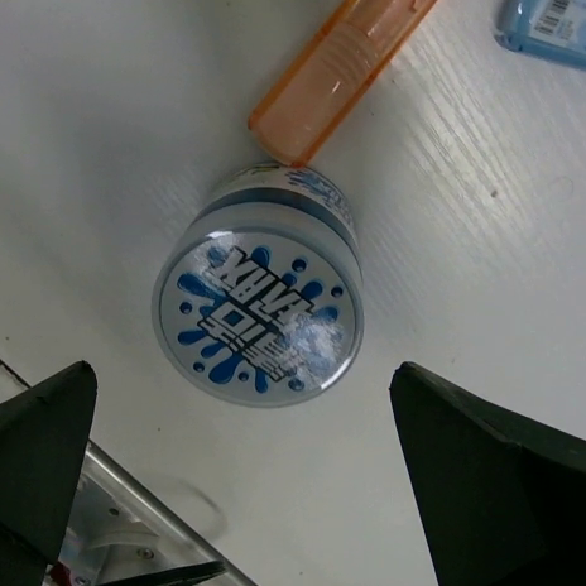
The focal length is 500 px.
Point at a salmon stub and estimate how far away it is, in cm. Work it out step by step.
Pixel: (344, 68)
Edge pixels: (312, 38), (370, 85)
Size in pixels = √((370 - 312)² + (85 - 38)²) = 75 px
True size ≈ 2.5 cm
Depth = focal length × true size / size in pixels = 500 × 2.5 / 75 = 16.7 cm
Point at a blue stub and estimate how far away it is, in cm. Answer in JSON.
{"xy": [584, 30], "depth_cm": 14.8}
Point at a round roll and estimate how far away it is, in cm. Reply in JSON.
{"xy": [258, 310], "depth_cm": 14.4}
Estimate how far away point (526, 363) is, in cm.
21.9
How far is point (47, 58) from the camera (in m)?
0.184
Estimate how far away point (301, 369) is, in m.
0.152
